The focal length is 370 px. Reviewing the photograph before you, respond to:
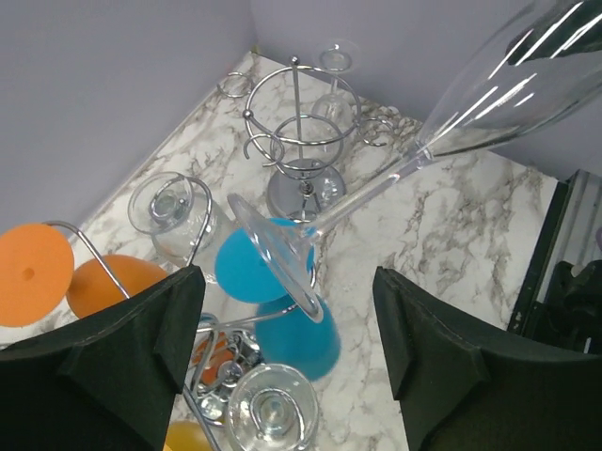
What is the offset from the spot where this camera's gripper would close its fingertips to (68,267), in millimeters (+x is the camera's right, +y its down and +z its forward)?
(-163, 8, 113)

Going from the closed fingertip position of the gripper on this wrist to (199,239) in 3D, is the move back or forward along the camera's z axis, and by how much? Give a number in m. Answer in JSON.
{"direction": "forward", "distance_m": 0.154}

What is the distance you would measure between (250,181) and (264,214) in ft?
0.256

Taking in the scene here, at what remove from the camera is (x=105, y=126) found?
0.621 m

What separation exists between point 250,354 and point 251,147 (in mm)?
401

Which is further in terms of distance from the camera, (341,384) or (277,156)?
(277,156)

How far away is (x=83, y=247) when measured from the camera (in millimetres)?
645

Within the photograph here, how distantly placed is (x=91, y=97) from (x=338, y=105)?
389 millimetres

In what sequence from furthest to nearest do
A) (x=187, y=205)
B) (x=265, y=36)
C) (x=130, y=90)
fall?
(x=265, y=36)
(x=130, y=90)
(x=187, y=205)

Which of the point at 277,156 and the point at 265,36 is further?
the point at 265,36

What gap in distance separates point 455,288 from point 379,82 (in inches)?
17.97

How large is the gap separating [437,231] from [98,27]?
626 millimetres

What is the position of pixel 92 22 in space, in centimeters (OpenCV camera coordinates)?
(-30.2, -29.7, 52.0)

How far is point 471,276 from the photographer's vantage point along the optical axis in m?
0.616

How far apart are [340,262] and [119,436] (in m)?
0.556

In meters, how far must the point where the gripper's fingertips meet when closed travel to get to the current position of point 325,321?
0.213

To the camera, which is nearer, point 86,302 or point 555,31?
point 555,31

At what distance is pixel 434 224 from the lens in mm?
660

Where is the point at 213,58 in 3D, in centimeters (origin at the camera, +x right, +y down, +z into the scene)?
(-19.3, -36.3, 77.5)

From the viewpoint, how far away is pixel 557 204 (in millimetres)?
677

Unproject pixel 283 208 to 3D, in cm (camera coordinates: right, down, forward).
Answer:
(-3.6, -3.9, 65.2)

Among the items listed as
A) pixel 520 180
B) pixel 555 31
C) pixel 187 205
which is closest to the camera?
pixel 555 31

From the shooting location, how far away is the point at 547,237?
64.8cm

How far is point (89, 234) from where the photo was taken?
25.90 inches

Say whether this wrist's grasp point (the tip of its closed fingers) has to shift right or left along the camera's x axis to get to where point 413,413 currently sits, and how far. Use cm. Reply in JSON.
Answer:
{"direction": "right", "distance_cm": 3.6}

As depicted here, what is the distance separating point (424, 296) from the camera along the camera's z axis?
108 millimetres

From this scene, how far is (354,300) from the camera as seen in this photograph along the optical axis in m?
0.601
